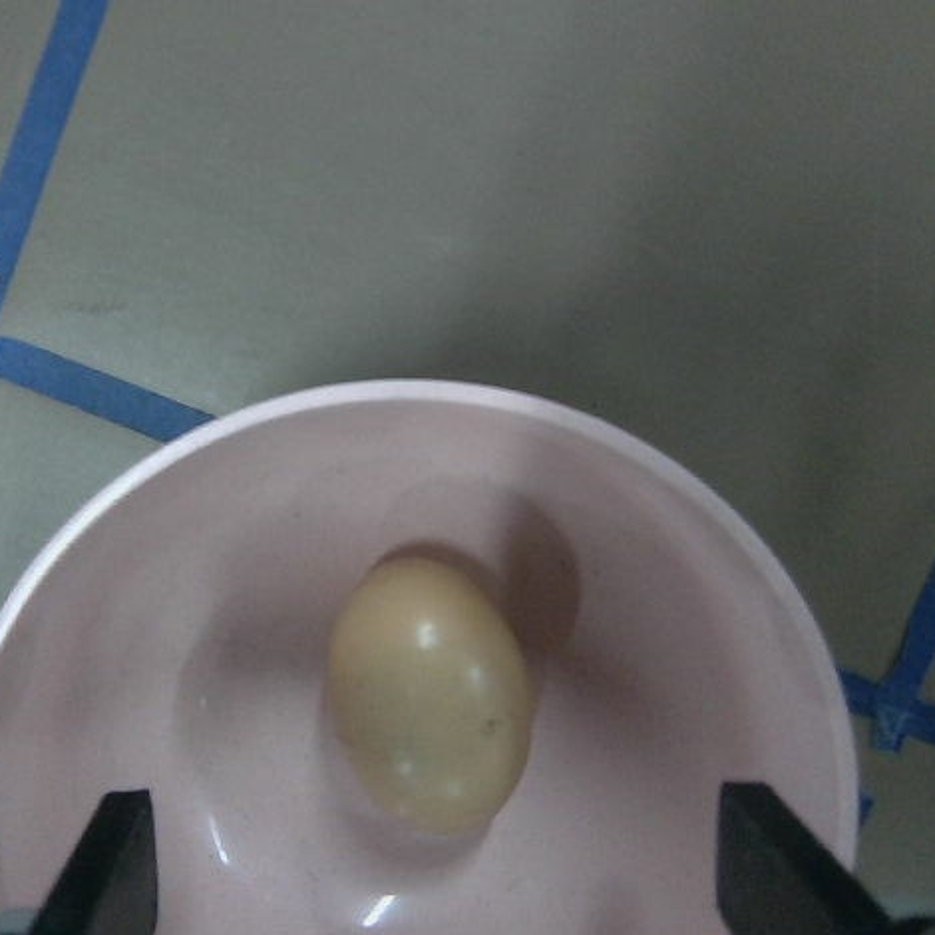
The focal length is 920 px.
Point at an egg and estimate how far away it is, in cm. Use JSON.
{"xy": [428, 687], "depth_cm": 18.1}
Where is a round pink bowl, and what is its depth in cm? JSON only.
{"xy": [150, 657], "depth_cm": 19.8}
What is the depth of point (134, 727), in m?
0.199
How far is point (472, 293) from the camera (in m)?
0.211
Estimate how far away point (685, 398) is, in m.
0.214
